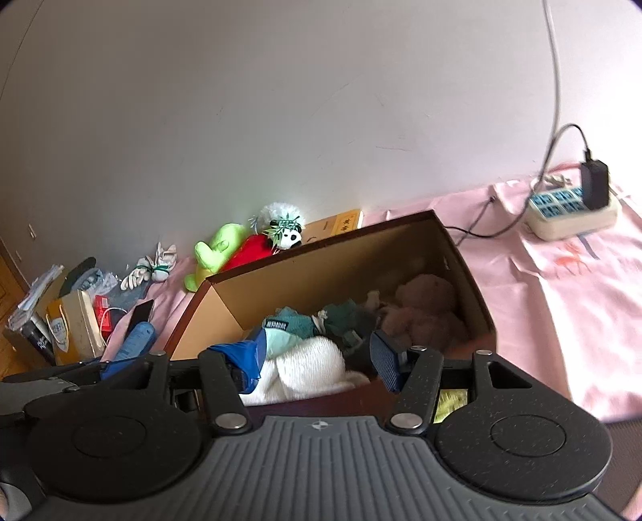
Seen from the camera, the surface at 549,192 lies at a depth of 381 millimeters.
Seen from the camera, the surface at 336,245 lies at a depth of 371 millimeters.
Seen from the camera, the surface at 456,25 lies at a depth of 380 millimeters.
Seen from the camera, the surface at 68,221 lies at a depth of 901 millimeters.
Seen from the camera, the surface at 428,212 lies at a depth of 334 millimeters.
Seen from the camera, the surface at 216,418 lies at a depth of 56 millimeters.
